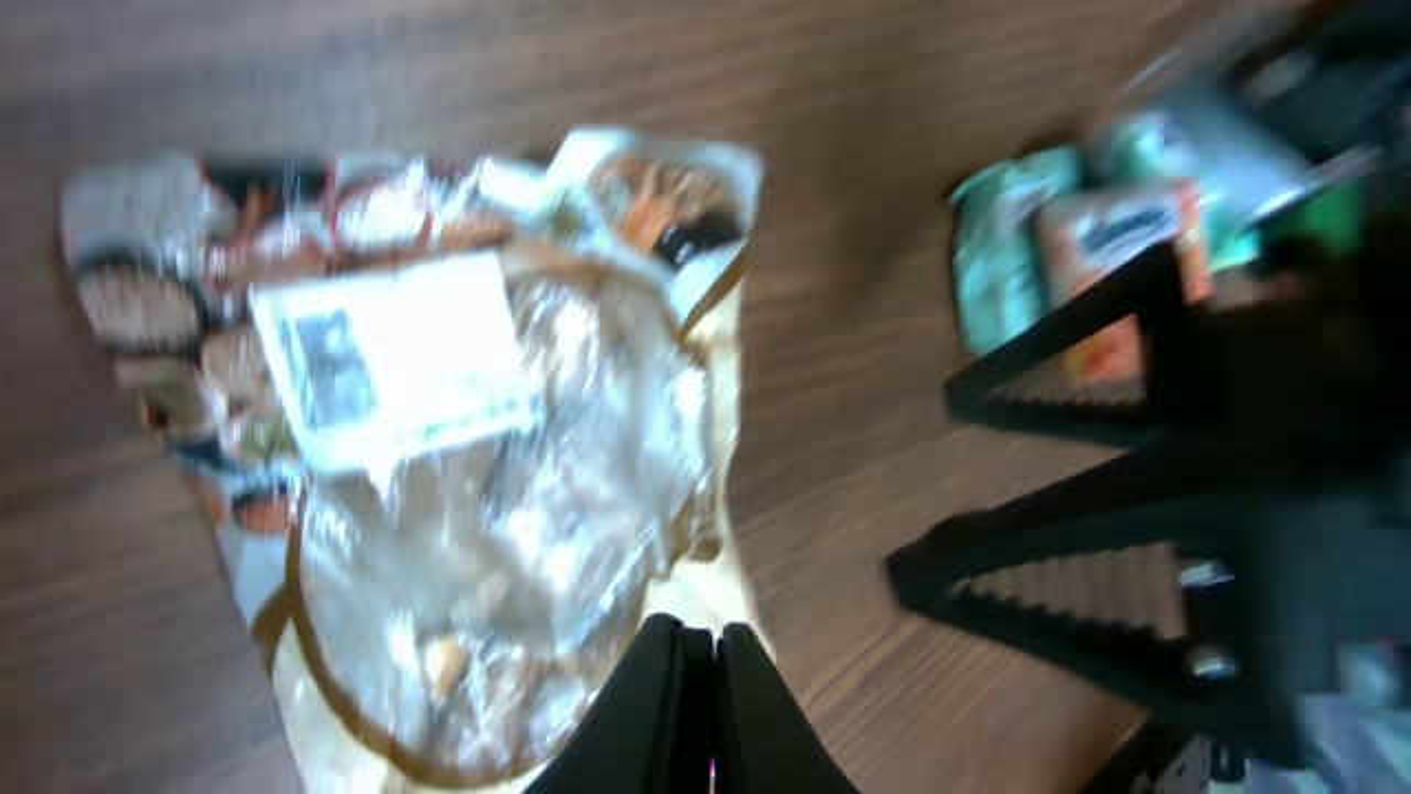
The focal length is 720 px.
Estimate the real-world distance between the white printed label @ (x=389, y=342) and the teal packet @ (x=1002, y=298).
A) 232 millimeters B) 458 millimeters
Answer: A
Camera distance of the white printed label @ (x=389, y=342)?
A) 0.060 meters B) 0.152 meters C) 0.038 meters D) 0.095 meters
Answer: B
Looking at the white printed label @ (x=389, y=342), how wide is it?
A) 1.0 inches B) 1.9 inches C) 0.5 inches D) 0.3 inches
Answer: B
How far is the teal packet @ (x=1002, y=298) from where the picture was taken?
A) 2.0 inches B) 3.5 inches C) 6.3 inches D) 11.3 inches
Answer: D
